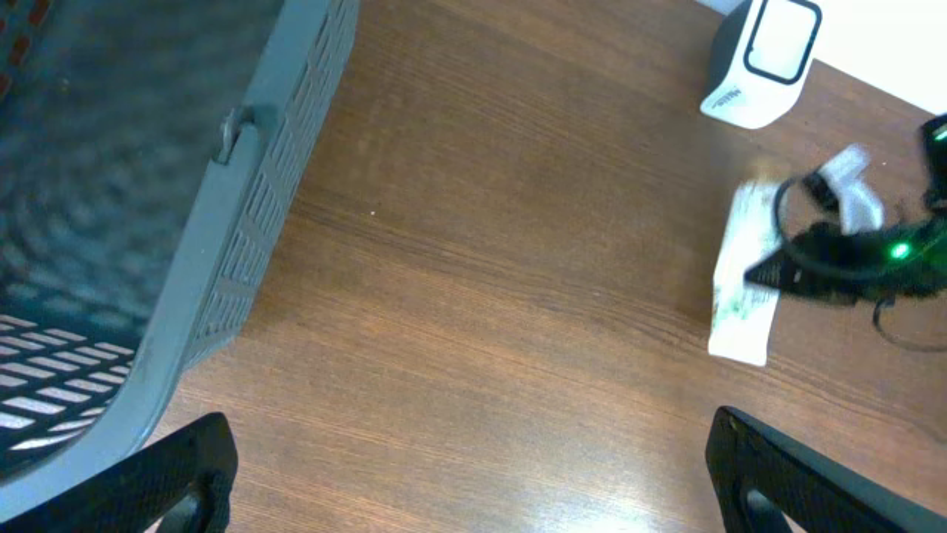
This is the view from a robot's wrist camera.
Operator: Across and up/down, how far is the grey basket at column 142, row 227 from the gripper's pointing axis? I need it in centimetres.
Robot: Move 29.7 centimetres left and 8.3 centimetres down.
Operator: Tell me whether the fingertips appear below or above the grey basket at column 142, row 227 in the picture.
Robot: The fingertips appear below the grey basket at column 142, row 227 in the picture.
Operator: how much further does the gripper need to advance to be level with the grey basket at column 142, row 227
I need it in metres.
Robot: Roughly 0.327 metres ahead of the tips.
